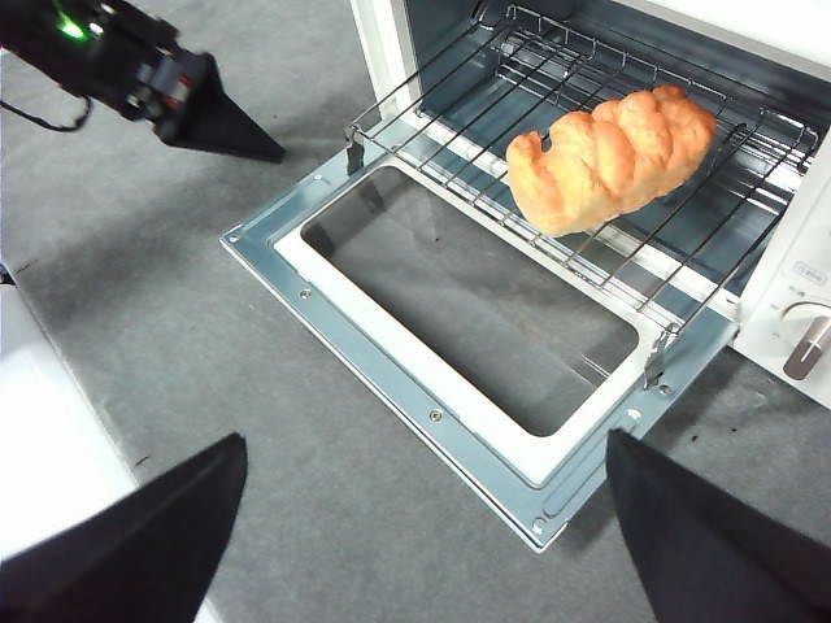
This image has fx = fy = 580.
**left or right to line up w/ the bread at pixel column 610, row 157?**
Right

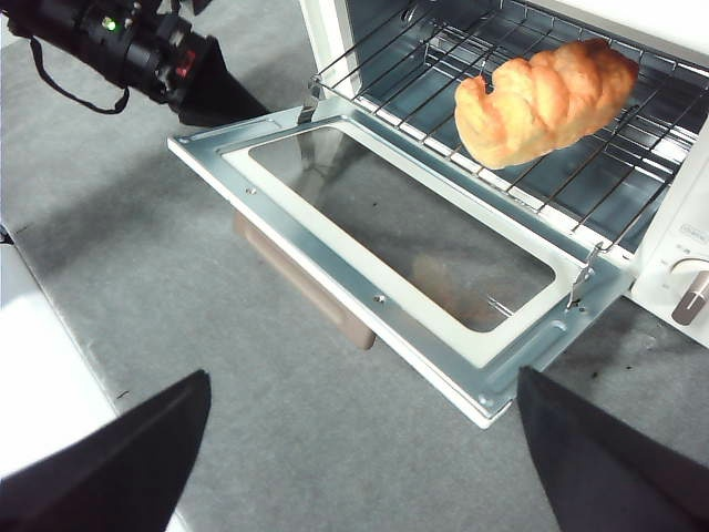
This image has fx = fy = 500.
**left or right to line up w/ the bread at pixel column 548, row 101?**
Right

